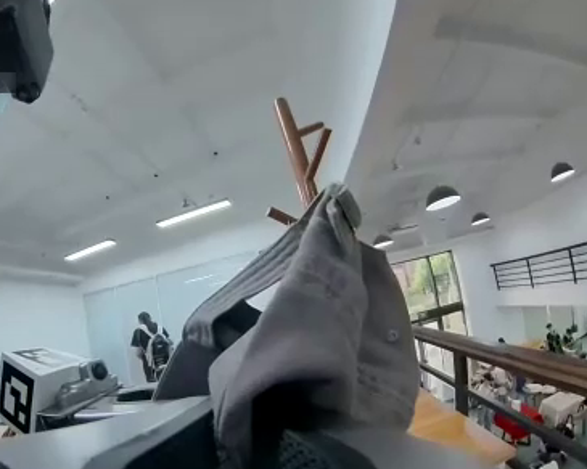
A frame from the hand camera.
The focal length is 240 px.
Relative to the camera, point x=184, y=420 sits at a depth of 0.06 meters.
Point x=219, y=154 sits 3.48 meters from the camera.
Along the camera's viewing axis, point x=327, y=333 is 0.09 meters out.
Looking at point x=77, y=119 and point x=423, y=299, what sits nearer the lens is point x=77, y=119.
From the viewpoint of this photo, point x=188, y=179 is 3.70 meters away.
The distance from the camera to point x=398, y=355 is 0.11 meters.
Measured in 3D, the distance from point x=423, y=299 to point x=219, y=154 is 5.21 meters.
